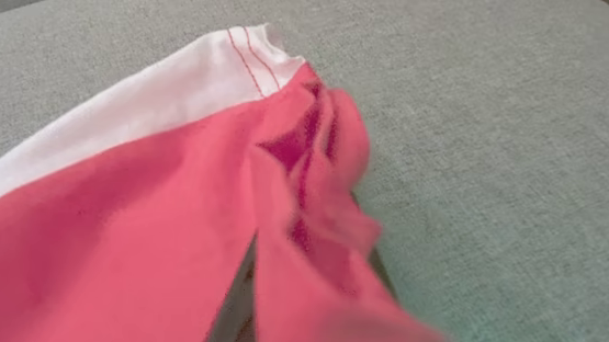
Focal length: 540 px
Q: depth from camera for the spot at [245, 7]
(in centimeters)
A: around 27.2 cm
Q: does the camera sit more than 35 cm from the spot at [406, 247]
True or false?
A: false
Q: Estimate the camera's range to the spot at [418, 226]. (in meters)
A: around 0.174 m
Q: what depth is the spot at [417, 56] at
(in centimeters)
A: around 23.2 cm
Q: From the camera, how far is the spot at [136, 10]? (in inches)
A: around 10.9 in
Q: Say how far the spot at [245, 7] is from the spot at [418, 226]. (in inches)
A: around 6.1 in
